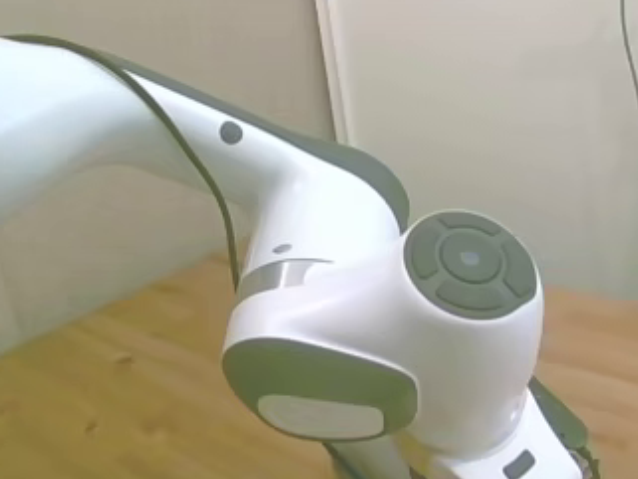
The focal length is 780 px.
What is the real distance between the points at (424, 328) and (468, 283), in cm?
3.2
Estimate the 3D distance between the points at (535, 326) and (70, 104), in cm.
26.1
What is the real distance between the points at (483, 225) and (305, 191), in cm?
11.8
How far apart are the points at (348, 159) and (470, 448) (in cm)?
18.7
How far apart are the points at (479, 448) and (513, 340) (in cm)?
10.5
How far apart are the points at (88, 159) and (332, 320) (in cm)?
15.7
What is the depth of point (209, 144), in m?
0.46
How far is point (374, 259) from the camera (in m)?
0.41
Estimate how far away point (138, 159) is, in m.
0.46
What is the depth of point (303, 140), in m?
0.49
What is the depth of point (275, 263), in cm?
44.1
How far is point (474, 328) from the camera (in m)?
0.39
